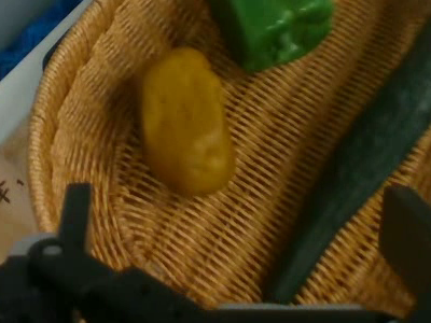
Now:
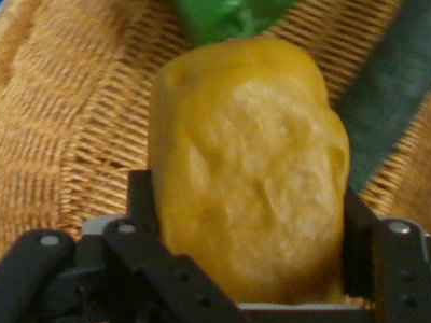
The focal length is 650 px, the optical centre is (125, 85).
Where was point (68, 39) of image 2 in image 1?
[133, 41]
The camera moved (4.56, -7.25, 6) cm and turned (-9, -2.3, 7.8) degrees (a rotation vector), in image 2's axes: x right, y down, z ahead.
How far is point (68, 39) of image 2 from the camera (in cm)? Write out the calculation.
Match in image 1: (133, 41)
Lens distortion: small
With the camera's turn undone = (133, 41) rotated by (9, 2.3, -7.8) degrees = (146, -66)
Parallax in y = -66 - 39 = -105 px
Pixels from centre = -66 - 85 = -151 px
Depth = (focal length * move down - pixels from centre * move ahead) / parallax = (650 * (-7.25) - (-151) * 6) / (-105) = (-4712.5 - (-906)) / (-105) = -3806.5 / (-105) = 36.3 cm
